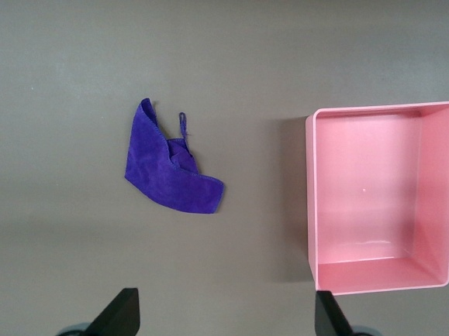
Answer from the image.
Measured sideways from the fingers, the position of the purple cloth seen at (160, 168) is 14.8 cm to the left.
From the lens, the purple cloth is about 54.8 cm away.
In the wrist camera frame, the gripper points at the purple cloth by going up.
